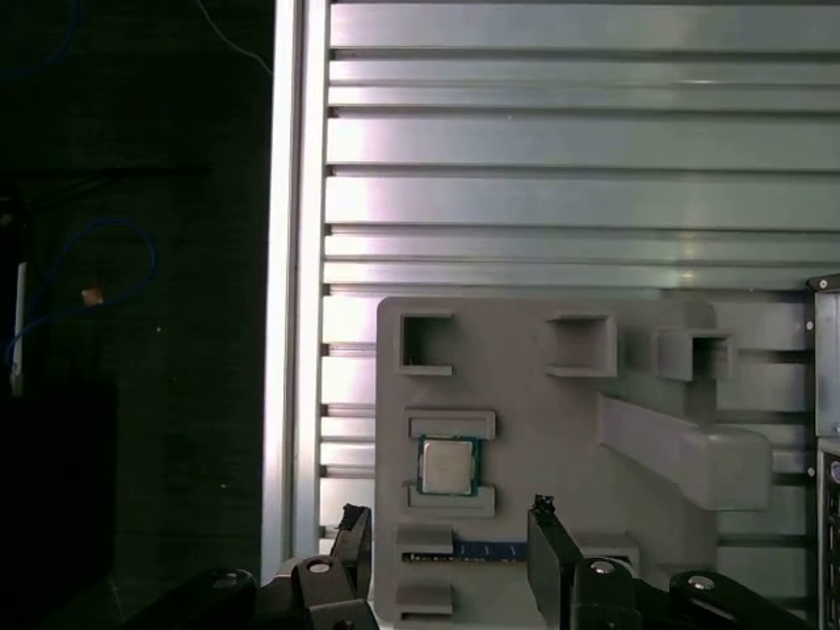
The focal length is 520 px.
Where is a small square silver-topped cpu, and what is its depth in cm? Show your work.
Position in the image: (448, 460)
Opposite edges: (446, 494), (448, 439)
Span in the image = sqrt((448 - 446)**2 + (494 - 439)**2) = 55 px
Physical span ~ 3.4 cm
Distance from the camera = focal length * physical span / span in the image = 520 * 3.4 / 55 = 32.1 cm
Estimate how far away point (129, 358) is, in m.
1.21
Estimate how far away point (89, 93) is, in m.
1.24
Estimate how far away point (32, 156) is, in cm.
122.9
